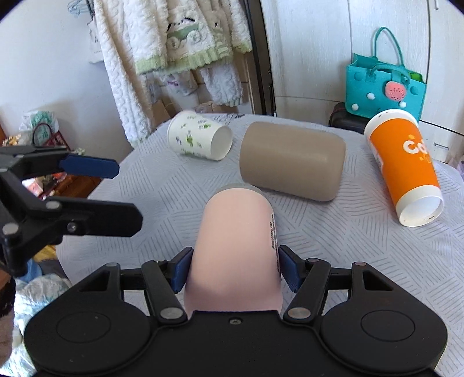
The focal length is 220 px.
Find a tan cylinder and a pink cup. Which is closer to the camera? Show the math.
Tan cylinder: at (291, 161), depth ≈ 20.1 cm
Pink cup: at (236, 246), depth ≈ 11.8 cm
Comparison: 11.8 < 20.1
Answer: pink cup
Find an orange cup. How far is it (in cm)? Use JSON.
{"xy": [406, 165], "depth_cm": 17.1}
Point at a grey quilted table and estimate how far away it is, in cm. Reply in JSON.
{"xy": [333, 246], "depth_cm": 19.0}
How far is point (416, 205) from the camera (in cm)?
15.7
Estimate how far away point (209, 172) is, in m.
0.296
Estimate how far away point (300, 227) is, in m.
0.213
